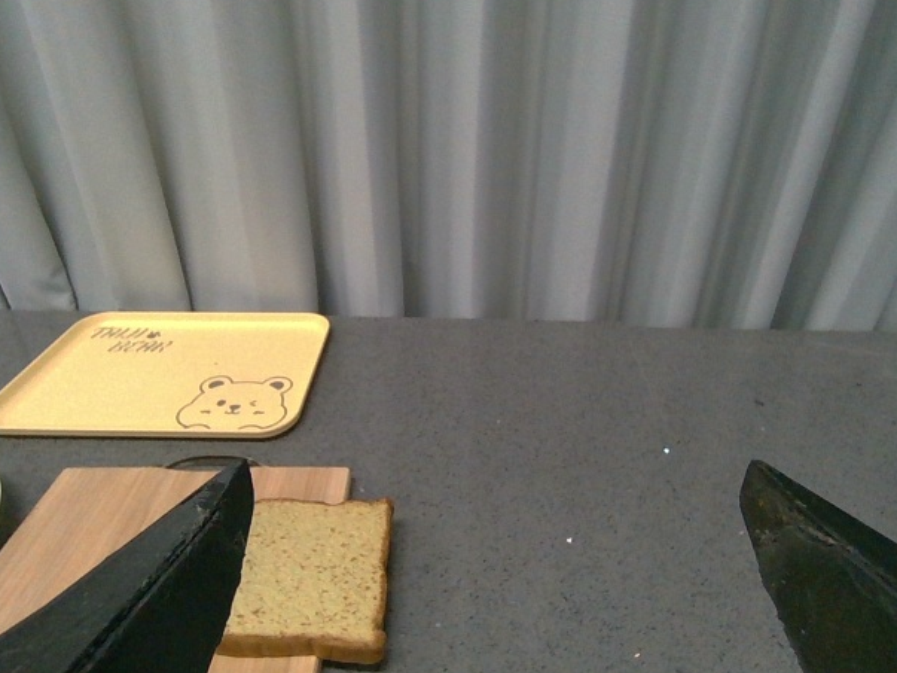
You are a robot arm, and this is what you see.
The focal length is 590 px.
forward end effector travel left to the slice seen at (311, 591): 17.1 cm
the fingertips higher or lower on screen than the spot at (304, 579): Higher
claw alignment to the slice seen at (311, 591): Left: 8.9 cm; down: 25.8 cm
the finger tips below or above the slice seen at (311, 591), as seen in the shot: Above
